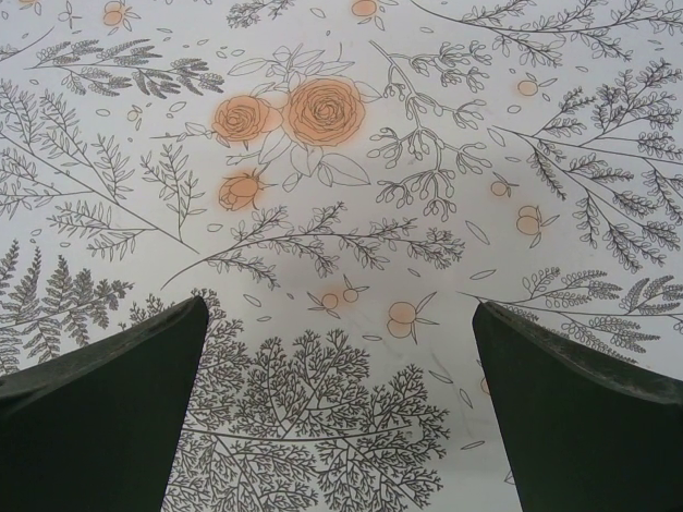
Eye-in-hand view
Along the camera's viewing axis, the surface at (332, 120) is 20.5 cm out.
The distance between the lens and the surface at (82, 453) is 8.1 cm.
Judging by eye, the surface at (220, 386) is 17.3 cm from the camera.
Of the surface at (580, 407) and the surface at (263, 328), the more distant from the viewpoint is the surface at (263, 328).
The distance between the camera and the surface at (376, 319) comes out to 17.6 cm.
The depth at the surface at (214, 294) is 18.5 cm.
